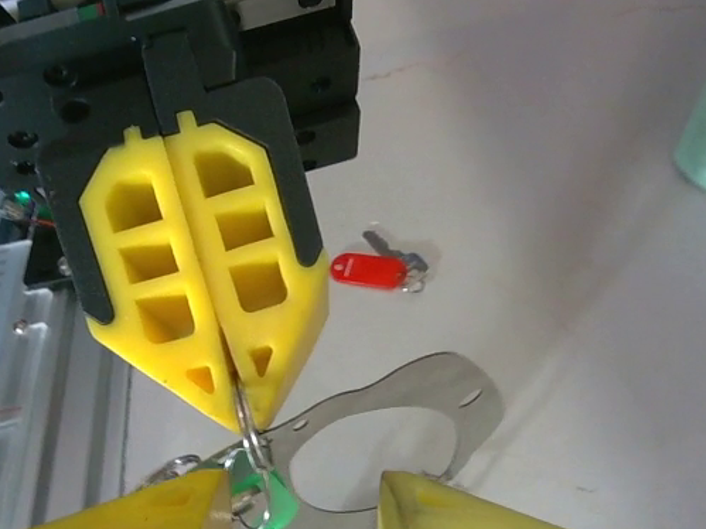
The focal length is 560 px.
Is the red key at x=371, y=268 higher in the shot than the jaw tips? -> yes
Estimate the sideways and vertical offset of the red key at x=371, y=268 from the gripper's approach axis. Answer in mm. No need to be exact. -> right 42, down 65
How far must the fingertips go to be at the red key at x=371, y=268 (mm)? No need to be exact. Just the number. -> 258
